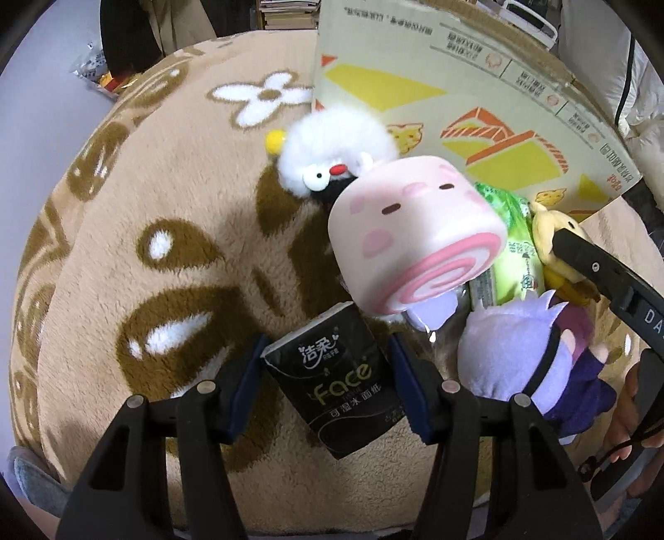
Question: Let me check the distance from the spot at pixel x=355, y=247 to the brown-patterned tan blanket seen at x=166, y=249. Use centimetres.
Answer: about 11.1 centimetres

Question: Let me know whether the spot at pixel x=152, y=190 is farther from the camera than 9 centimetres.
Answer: yes

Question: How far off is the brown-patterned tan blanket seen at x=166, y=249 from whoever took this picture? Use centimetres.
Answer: about 13.1 centimetres

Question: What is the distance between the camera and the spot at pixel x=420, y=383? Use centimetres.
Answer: about 7.6 centimetres

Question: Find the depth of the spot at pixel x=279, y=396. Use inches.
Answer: about 4.7 inches

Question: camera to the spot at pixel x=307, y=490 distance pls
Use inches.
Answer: about 4.2 inches

